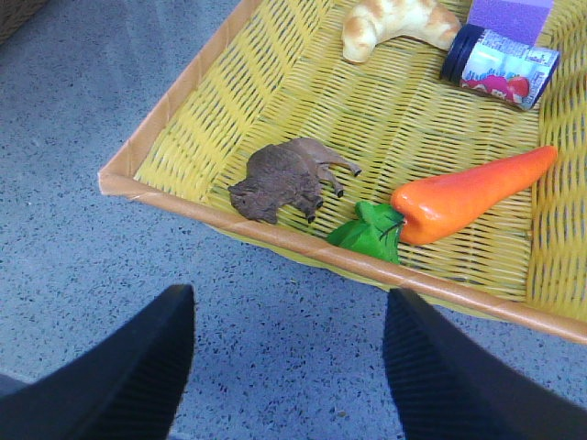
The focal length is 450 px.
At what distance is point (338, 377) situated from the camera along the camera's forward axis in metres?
0.263

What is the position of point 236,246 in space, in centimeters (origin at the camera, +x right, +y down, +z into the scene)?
(-3.8, 2.5, 31.2)

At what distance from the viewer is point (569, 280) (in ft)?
0.851

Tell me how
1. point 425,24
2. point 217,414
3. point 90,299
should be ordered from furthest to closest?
point 425,24 → point 90,299 → point 217,414

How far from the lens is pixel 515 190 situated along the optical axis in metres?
0.309

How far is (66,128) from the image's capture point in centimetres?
37.1

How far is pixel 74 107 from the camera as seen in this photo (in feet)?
1.262

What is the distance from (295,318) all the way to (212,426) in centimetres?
7.6

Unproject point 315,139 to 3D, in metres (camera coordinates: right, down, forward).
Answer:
(0.018, -0.051, 0.331)

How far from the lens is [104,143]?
36.2 cm

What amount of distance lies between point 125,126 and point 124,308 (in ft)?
0.528

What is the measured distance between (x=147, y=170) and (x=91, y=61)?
215 mm

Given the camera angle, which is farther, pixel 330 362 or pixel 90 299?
pixel 90 299

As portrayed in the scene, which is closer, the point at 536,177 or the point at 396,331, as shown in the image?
the point at 396,331

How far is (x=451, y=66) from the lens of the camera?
0.376 meters

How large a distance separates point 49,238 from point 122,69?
179 millimetres

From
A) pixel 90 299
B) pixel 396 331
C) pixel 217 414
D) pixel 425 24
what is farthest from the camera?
pixel 425 24

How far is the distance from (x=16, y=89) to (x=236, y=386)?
32.2cm

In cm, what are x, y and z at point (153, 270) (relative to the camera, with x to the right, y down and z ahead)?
(-9.1, 4.1, 30.0)

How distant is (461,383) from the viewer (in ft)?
0.238

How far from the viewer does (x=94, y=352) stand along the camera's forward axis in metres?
0.080

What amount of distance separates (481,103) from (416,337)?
1.128ft

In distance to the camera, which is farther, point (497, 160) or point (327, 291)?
point (497, 160)
